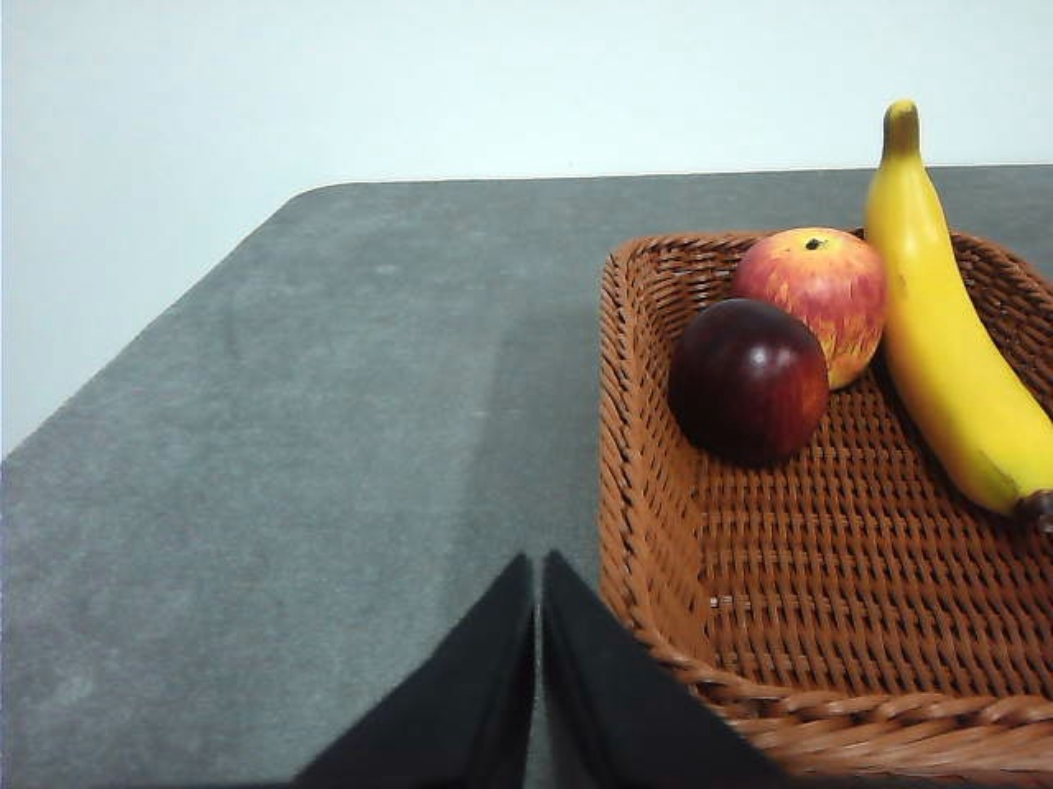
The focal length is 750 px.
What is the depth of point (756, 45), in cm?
63.4
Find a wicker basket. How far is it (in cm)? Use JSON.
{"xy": [788, 609], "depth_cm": 25.2}
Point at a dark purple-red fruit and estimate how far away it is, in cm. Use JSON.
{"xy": [749, 378], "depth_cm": 28.6}
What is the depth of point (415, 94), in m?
0.665
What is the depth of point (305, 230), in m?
0.622
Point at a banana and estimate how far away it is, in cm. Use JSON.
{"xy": [938, 329], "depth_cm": 31.8}
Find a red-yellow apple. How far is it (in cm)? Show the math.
Location: (811, 293)
Edge pixels: (770, 235), (877, 344)
Span in the image = √((877 - 770)² + (344 - 235)²) = 153 px
Real span ≈ 6.8 cm
Depth = focal length · real span / span in the image = 750 · 6.8 / 153 = 33.3 cm
